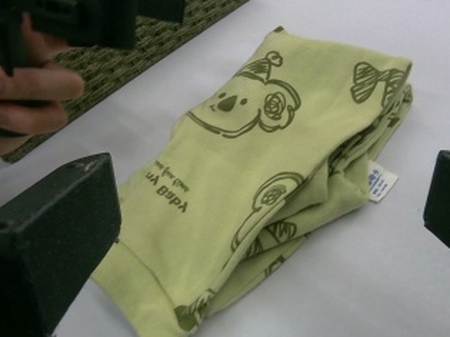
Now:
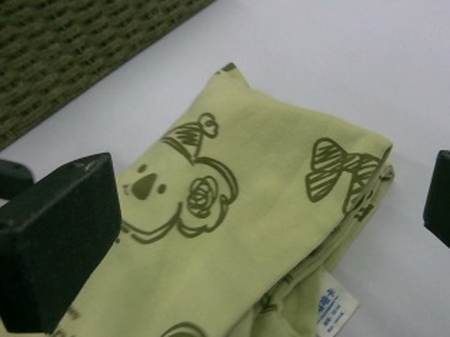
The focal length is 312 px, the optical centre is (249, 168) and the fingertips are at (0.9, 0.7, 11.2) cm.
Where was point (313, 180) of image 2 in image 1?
[356, 90]
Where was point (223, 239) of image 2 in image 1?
[295, 130]
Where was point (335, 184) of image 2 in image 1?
[373, 91]
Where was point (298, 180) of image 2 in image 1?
[345, 91]
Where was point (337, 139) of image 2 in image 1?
[371, 62]
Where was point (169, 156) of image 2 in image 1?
[244, 83]
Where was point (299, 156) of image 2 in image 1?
[344, 75]
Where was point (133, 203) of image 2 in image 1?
[220, 115]
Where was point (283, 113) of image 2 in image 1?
[330, 46]
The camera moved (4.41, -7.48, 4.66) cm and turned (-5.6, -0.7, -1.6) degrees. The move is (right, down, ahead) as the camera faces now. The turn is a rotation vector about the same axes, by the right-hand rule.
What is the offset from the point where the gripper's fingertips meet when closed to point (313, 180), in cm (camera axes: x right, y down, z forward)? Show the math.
Match in image 1: (356, 90)
Lens distortion: small
Corrected for the turn = (356, 90) rotated by (5.6, 0.7, 1.6) degrees = (366, 59)
Parallax in y = 59 - 180 = -121 px
Pixels from centre = 59 - 168 = -109 px
Depth = (focal length * move down - pixels from centre * move ahead) / parallax = (312 * (-7.48) - (-109) * 4.66) / (-121) = (-2333.76 - (-507.94)) / (-121) = -1825.82 / (-121) = 15.1 cm
Right of the camera = (x - centre x) * depth / focal length = (313 - 249) * 15.1 / 312 = 3.1 cm
Down from the camera = (y - centre y) * depth / focal length = (180 - 168) * 15.1 / 312 = 0.6 cm
Offset = (right, down, depth) - fingertips = (3.1, 0.6, 15.1) - (0.9, 0.7, 11.2) = (2.2, -0.1, 3.9) cm
Is that point where the fingertips would close? no
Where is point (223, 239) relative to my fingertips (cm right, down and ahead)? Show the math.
Match in image 1: (295, 130)
Lens distortion: small
Corrected for the turn = (295, 130) rotated by (5.6, 0.7, 1.6) degrees = (301, 100)
Parallax in y = 100 - 239 = -139 px
Pixels from centre = 100 - 168 = -68 px
Depth = (focal length * move down - pixels from centre * move ahead) / parallax = (312 * (-7.48) - (-68) * 4.66) / (-139) = (-2333.76 - (-316.88)) / (-139) = -2016.88 / (-139) = 14.5 cm
Right of the camera = (x - centre x) * depth / focal length = (223 - 249) * 14.5 / 312 = -1.2 cm
Down from the camera = (y - centre y) * depth / focal length = (239 - 168) * 14.5 / 312 = 3.3 cm
Offset = (right, down, depth) - fingertips = (-1.2, 3.3, 14.5) - (0.9, 0.7, 11.2) = (-2.1, 2.6, 3.3) cm
Is that point where the fingertips would close? no
